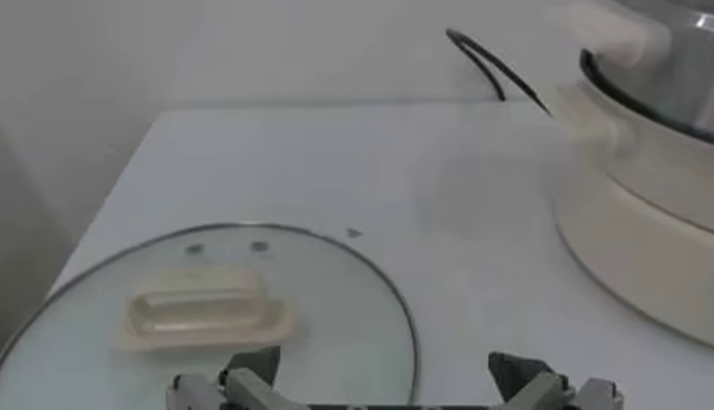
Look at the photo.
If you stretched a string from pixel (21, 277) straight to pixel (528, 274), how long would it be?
About 76.7 cm.
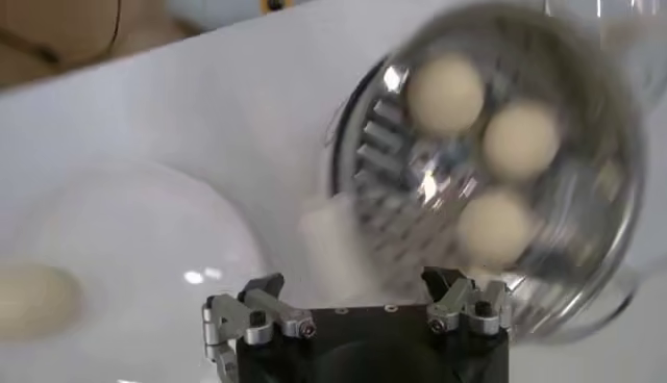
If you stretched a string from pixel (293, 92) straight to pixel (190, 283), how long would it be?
About 28.7 cm.
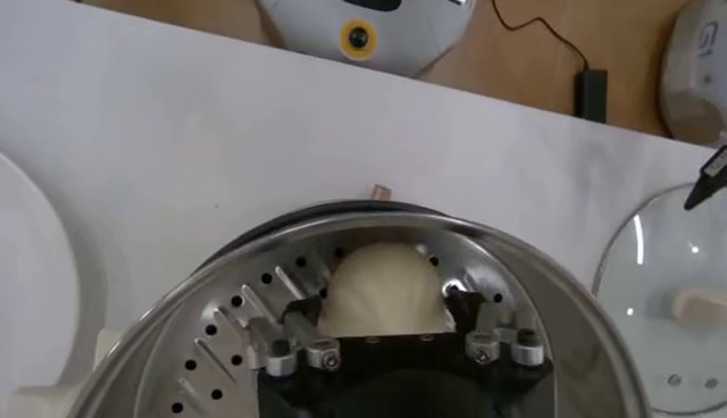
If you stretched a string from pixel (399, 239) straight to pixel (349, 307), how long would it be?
About 5.3 cm.
